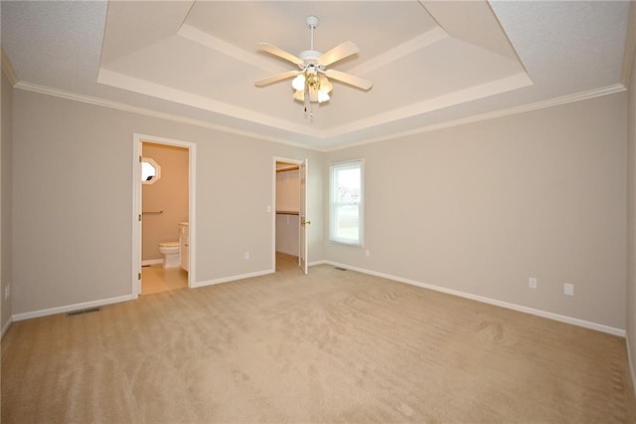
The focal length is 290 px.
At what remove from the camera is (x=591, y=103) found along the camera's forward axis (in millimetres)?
3031

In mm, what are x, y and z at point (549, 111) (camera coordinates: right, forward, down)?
(2650, 3285, -1146)

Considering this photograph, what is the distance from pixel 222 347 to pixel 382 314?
70.5 inches

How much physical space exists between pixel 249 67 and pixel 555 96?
11.5 feet

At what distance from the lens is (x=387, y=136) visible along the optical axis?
4922 mm

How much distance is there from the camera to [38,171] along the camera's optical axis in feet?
10.3

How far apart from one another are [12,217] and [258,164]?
10.2ft

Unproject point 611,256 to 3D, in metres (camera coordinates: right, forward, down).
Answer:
(3.01, 2.93, 0.45)

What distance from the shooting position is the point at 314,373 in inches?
84.2

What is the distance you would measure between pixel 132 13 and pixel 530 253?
4.66 meters

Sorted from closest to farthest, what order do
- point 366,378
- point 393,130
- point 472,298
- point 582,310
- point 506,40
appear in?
point 366,378
point 506,40
point 582,310
point 472,298
point 393,130

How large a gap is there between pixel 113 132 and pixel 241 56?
1.88 meters

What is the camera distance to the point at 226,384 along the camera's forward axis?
200cm

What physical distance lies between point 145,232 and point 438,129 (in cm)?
586

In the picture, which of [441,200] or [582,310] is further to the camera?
[441,200]

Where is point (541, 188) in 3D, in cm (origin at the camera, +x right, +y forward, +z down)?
(259, 333, -27)

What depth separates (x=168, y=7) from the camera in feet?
7.65

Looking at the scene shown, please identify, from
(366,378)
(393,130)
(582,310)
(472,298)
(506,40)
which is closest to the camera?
(366,378)

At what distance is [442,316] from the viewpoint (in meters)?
3.29

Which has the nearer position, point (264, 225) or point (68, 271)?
point (68, 271)

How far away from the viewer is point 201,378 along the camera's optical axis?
2064mm

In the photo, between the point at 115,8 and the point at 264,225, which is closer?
the point at 115,8

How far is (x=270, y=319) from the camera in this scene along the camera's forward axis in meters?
3.14
